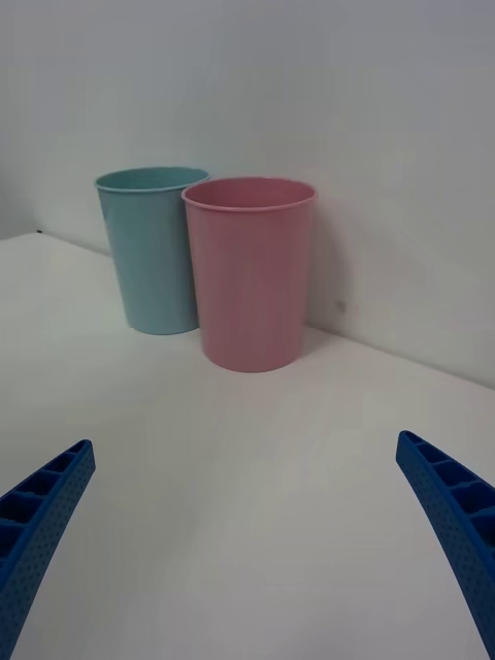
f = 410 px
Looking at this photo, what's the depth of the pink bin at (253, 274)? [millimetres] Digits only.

476

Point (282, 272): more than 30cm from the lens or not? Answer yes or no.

yes

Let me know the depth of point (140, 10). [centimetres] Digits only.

58.0

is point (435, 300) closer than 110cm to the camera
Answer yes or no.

yes

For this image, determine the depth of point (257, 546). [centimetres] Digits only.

34.6

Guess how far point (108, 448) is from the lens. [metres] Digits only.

0.443

